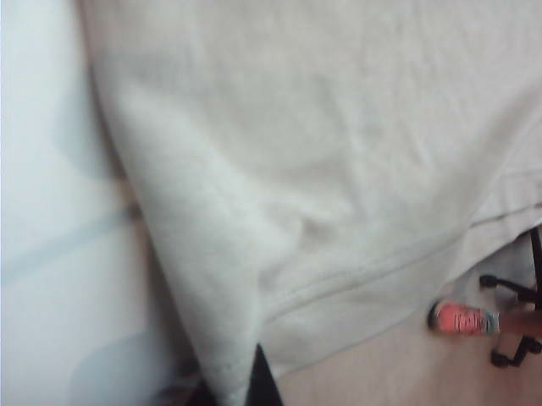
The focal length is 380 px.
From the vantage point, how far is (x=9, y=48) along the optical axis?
79 millimetres

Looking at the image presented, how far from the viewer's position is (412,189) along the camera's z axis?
0.15 metres

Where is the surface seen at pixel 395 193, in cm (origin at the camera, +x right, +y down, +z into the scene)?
(4.5, -0.4, 14.6)

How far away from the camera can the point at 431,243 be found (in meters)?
0.15

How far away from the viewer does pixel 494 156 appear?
0.611ft

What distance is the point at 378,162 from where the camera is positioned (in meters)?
0.14

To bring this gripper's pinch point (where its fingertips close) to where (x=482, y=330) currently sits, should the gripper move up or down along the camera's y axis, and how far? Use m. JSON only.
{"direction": "down", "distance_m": 0.435}

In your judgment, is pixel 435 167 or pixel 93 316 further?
pixel 435 167

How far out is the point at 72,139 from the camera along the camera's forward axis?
0.09 m

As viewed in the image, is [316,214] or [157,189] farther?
[316,214]

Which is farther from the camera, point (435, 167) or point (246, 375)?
point (435, 167)

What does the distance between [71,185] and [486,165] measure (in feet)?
0.57

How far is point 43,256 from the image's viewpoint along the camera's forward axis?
0.08 metres

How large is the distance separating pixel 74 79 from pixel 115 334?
0.196ft

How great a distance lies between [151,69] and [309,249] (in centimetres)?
6.8

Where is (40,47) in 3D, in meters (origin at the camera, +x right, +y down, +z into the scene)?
(-0.051, -0.034, 0.083)

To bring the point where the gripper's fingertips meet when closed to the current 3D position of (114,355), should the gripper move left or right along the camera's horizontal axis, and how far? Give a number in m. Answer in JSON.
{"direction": "left", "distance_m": 0.030}

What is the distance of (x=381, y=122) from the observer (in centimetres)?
14.5

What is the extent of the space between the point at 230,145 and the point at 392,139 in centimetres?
7.1

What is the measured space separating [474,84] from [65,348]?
0.20 meters

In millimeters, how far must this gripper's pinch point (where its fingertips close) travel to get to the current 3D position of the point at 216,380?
14

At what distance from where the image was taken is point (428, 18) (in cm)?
16.6

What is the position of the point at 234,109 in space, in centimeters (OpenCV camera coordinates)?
(-1.2, -2.7, 10.8)

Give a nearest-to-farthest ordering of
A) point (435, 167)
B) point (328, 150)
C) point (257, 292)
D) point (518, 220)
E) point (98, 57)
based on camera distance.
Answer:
point (98, 57) < point (257, 292) < point (328, 150) < point (435, 167) < point (518, 220)

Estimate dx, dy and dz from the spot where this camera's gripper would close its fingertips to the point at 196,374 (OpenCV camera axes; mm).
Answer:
(-13, 8, 10)

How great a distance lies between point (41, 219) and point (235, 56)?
0.212 ft

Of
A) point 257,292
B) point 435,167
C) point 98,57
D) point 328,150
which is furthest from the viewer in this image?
point 435,167
